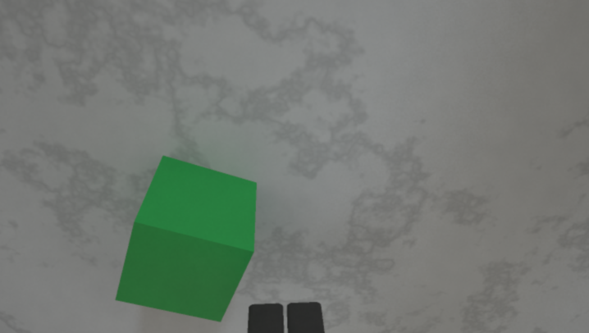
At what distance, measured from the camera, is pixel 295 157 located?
4.59 inches

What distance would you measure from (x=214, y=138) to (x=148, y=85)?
2.3cm

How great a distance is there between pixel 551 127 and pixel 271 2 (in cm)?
8.8

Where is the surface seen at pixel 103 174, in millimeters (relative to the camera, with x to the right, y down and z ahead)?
(-58, 2, 116)

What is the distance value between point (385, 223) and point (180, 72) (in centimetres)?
8.2

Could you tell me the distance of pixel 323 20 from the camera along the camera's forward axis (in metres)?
0.095

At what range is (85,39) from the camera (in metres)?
0.094

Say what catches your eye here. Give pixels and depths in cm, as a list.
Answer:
- block (189,241): 9.3 cm

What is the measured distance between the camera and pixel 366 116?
11.0cm

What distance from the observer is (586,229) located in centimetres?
14.0

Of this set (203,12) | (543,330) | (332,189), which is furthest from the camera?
(543,330)

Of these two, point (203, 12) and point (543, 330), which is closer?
point (203, 12)

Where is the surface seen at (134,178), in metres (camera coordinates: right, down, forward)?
(-0.049, 0.004, 0.117)

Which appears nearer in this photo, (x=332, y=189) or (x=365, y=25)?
(x=365, y=25)

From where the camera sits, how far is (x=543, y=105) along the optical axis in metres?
0.112

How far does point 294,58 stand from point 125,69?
44mm

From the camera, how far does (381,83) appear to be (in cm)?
10.5

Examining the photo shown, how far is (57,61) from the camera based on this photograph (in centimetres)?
9.6
